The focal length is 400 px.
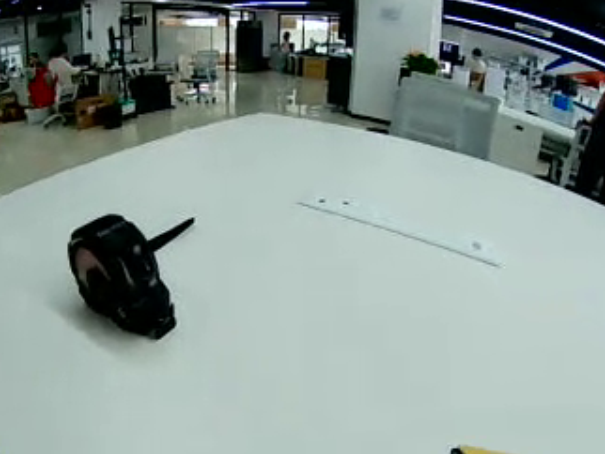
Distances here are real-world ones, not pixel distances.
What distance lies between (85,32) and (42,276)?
6311 millimetres

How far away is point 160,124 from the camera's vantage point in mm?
4115

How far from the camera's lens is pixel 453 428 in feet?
0.81

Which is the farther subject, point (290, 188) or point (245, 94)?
point (245, 94)

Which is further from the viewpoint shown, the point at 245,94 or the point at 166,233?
the point at 245,94

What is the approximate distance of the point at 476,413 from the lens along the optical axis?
0.851ft

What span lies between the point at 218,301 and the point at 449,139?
4.830 feet

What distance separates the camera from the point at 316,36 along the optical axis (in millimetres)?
5757

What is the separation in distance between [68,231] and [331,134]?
0.74 m

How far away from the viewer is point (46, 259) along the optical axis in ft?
1.25

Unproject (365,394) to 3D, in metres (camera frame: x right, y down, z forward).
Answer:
(0.050, 0.120, 0.270)

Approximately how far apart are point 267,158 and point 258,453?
625 millimetres

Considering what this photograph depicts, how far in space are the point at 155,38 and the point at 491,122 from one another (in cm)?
529.3

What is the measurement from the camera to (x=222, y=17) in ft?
18.27

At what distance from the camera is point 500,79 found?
4764 mm

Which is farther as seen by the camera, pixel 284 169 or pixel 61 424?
pixel 284 169

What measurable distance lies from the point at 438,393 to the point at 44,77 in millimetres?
5283

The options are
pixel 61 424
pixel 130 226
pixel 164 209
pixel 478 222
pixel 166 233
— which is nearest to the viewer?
pixel 61 424

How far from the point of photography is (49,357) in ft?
0.84

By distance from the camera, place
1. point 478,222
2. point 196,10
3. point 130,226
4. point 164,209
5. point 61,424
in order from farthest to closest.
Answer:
point 196,10 → point 478,222 → point 164,209 → point 130,226 → point 61,424

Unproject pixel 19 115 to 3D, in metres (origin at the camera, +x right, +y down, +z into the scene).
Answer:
(-3.811, -1.705, 4.368)

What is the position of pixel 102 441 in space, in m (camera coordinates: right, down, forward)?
(-0.122, 0.136, 0.201)

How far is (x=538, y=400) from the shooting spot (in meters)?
0.27
